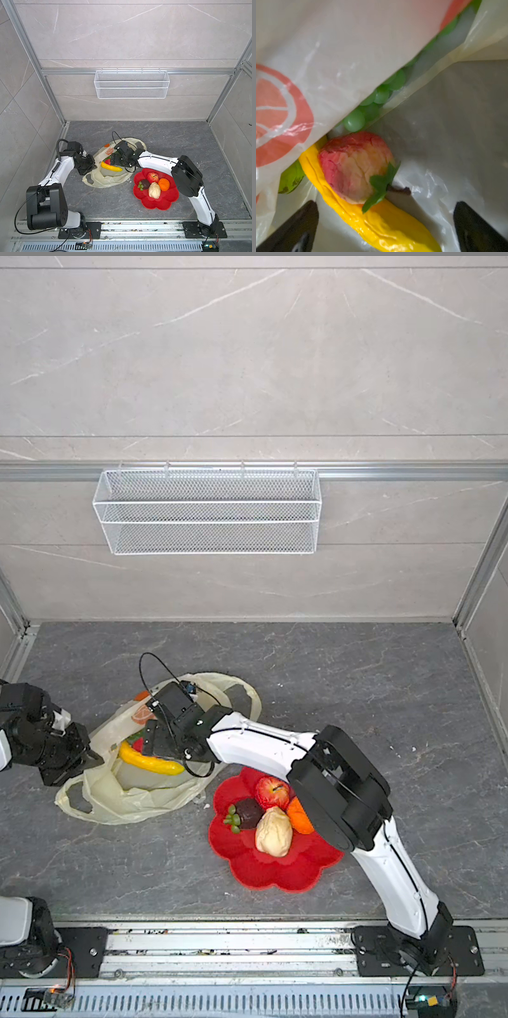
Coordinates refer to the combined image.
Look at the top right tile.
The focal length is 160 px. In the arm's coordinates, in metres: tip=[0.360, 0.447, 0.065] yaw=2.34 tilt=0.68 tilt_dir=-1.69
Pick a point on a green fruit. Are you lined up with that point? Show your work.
Green fruit: at (292, 177)
Where the gripper would land if lowered vertically: (410, 182)
Error right in the image ≈ -0.117 m
Error up in the image ≈ -0.003 m
Image right, in the arm's axes = (cos(yaw), sin(yaw)) = (cos(2.34), sin(2.34)) = (-0.696, 0.718)
Image up, in the arm's axes = (-sin(yaw), cos(yaw)) = (-0.718, -0.696)
Move = error right · image right + error up · image up = -0.117 · (-0.696, 0.718) + (-0.003) · (-0.718, -0.696) = (0.084, -0.082) m
Goal = tip + move = (0.360, 0.447) + (0.084, -0.082) = (0.444, 0.365) m
Length of the move = √(0.084² + (-0.082)²) = 0.117 m
Lined up (within 0.02 m)? 0.117 ≥ 0.02, so no
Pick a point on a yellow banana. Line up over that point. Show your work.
Yellow banana: at (385, 222)
Where the gripper would land if lowered vertically: (410, 182)
Error right in the image ≈ -0.012 m
Error up in the image ≈ -0.024 m
Image right, in the arm's axes = (cos(yaw), sin(yaw)) = (cos(2.34), sin(2.34)) = (-0.696, 0.718)
Image up, in the arm's axes = (-sin(yaw), cos(yaw)) = (-0.718, -0.696)
Move = error right · image right + error up · image up = -0.012 · (-0.696, 0.718) + (-0.024) · (-0.718, -0.696) = (0.026, 0.008) m
Goal = tip + move = (0.360, 0.447) + (0.026, 0.008) = (0.386, 0.455) m
Length of the move = √(0.026² + 0.008²) = 0.027 m
Already lined up (within 0.02 m)? 0.027 ≥ 0.02, so no
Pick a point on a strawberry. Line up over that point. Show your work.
Strawberry: at (352, 165)
Where the gripper would land if lowered vertically: (410, 182)
Error right in the image ≈ -0.026 m
Error up in the image ≈ 0.021 m
Image right, in the arm's axes = (cos(yaw), sin(yaw)) = (cos(2.34), sin(2.34)) = (-0.696, 0.718)
Image up, in the arm's axes = (-sin(yaw), cos(yaw)) = (-0.718, -0.696)
Move = error right · image right + error up · image up = -0.026 · (-0.696, 0.718) + 0.021 · (-0.718, -0.696) = (0.003, -0.033) m
Goal = tip + move = (0.360, 0.447) + (0.003, -0.033) = (0.363, 0.414) m
Length of the move = √(0.003² + (-0.033)²) = 0.033 m
Already lined up (within 0.02 m)? 0.033 ≥ 0.02, so no
